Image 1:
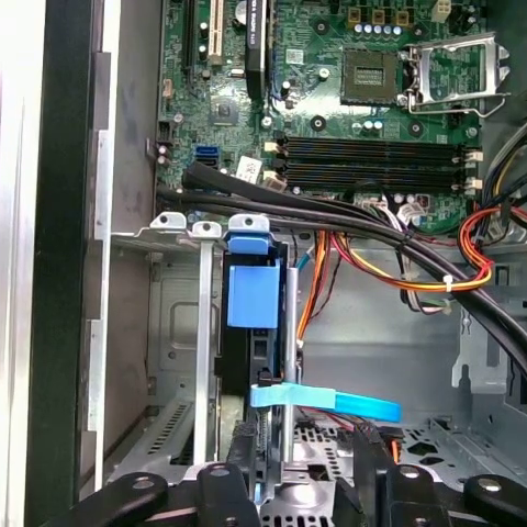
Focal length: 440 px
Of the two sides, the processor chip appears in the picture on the right.
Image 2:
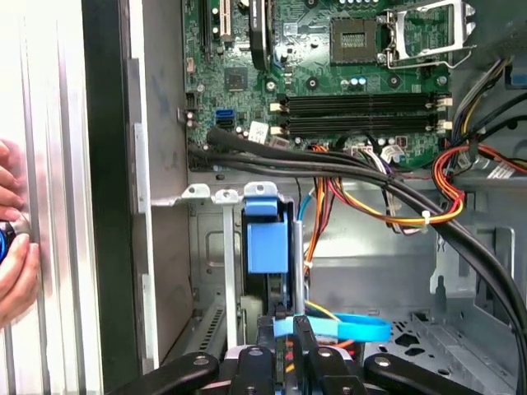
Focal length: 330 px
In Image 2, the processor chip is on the right.
